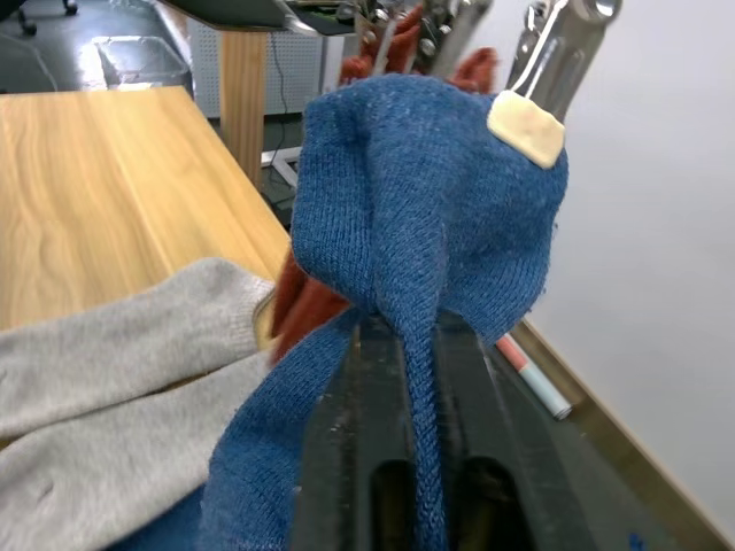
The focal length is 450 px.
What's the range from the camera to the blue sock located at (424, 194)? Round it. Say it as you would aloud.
nine centimetres

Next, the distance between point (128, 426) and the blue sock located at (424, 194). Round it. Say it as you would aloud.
twenty-four centimetres

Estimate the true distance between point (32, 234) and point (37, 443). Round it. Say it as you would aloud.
twenty-one centimetres

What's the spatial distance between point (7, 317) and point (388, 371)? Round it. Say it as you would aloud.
thirty-five centimetres

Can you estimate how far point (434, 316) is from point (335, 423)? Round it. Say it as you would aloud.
three centimetres

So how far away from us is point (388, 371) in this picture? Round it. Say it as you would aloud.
seven centimetres

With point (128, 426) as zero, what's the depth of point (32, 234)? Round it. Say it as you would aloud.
eleven centimetres

